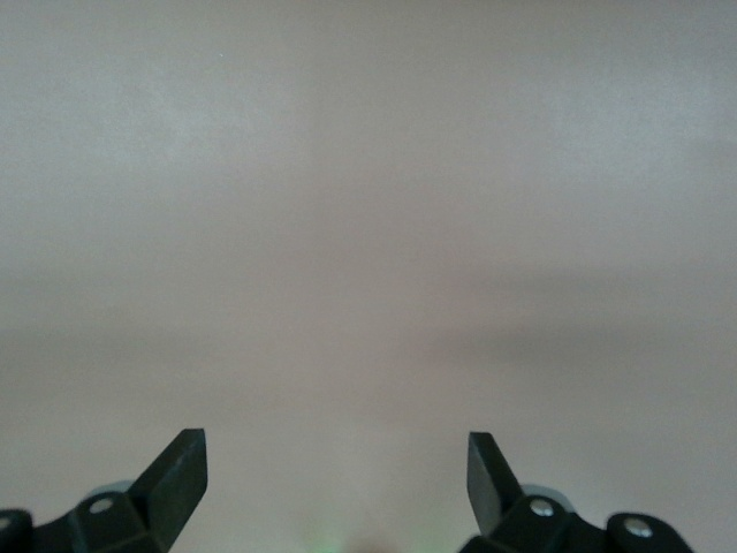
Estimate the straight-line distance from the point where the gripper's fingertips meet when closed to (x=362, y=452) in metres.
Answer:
0.512

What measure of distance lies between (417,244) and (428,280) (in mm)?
50

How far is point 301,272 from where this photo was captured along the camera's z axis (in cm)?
58.4

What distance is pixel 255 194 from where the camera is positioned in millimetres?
560

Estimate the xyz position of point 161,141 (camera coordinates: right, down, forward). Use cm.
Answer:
(-25.8, -16.9, 54.4)

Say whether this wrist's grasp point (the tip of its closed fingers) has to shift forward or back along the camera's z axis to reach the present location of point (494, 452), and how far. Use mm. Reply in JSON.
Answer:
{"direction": "back", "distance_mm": 33}

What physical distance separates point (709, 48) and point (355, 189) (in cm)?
44.5

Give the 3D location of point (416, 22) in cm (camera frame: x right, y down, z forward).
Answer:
(5.2, -29.6, 51.2)

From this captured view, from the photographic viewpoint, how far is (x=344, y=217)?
1.862 ft

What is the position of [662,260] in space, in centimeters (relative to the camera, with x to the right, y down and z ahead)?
(37.7, -2.3, 57.2)

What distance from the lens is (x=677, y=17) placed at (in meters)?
0.508

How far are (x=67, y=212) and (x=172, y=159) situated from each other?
15.6cm

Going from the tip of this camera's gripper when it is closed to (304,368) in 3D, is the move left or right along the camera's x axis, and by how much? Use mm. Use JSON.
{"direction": "left", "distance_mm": 81}

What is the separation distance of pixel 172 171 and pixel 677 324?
0.688m

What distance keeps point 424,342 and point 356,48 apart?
37.6 centimetres

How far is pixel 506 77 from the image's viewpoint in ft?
1.721

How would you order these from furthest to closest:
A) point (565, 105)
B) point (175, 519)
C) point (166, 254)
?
point (166, 254), point (565, 105), point (175, 519)

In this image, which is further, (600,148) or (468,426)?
(468,426)

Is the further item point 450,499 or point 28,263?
point 450,499

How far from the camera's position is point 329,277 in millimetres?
585

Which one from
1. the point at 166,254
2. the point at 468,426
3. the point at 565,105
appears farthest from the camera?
the point at 468,426

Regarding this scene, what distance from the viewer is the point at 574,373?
60.8 centimetres

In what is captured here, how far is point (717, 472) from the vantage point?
640mm

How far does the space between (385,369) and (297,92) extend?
371 mm

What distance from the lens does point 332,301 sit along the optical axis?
59.2cm

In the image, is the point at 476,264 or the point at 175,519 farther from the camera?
the point at 476,264

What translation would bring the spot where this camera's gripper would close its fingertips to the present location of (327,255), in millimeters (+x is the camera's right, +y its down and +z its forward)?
(-46, -90, 415)
